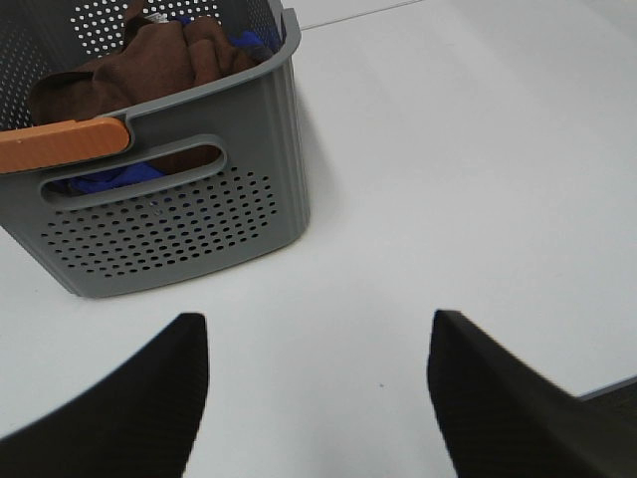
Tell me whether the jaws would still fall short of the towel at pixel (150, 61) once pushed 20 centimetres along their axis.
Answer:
yes
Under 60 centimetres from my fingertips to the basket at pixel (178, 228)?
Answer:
yes
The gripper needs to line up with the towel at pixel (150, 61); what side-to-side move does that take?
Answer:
13.6 centimetres to the left
